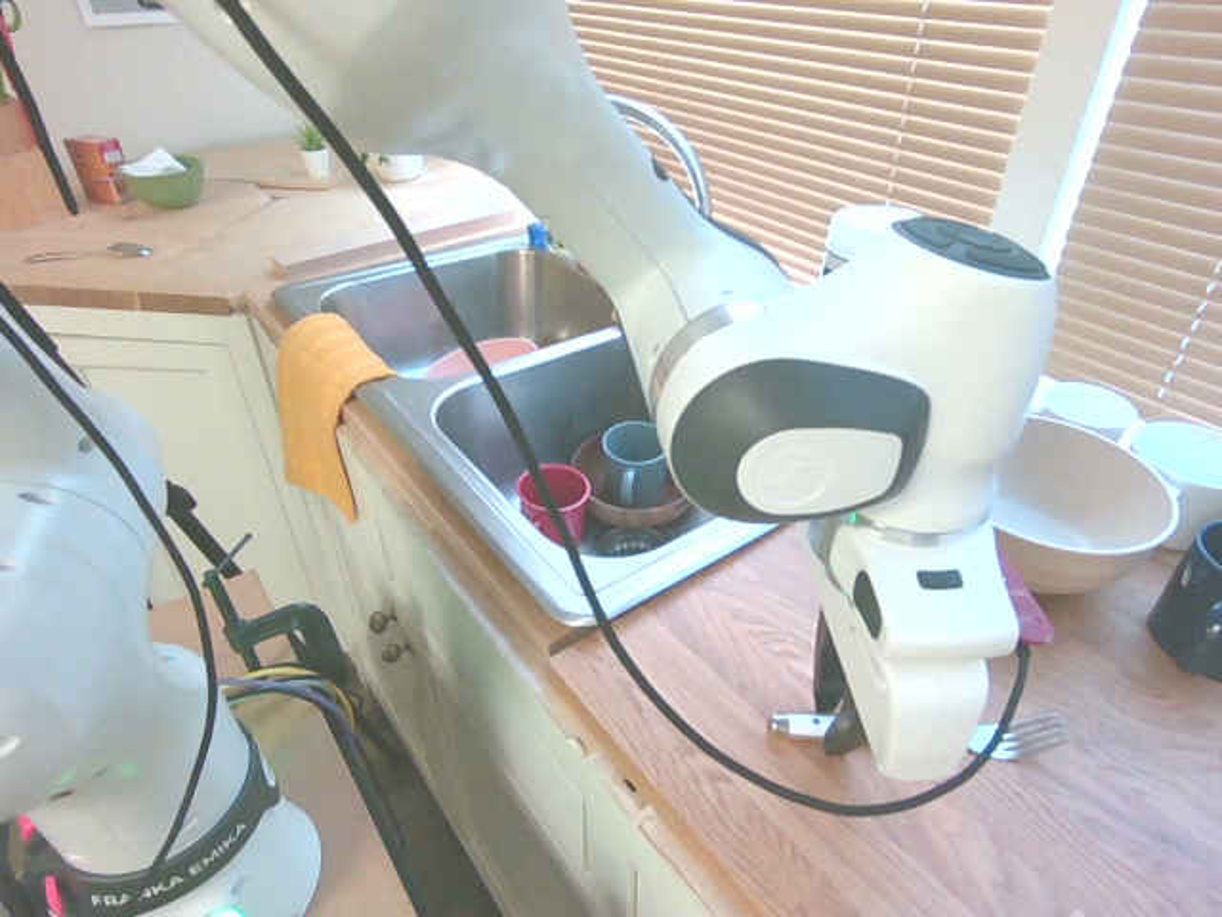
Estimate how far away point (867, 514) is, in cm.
36.4
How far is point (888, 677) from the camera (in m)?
0.352
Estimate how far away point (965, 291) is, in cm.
29.4
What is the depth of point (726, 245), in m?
0.385
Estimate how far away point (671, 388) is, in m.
0.324
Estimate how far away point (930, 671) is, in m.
0.351
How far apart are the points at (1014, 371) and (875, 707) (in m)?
0.184
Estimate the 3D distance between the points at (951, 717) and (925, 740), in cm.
1.7
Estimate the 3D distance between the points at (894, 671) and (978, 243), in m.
0.193
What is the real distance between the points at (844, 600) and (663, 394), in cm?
19.0
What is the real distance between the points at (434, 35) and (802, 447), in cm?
19.5
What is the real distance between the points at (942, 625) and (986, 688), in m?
0.041
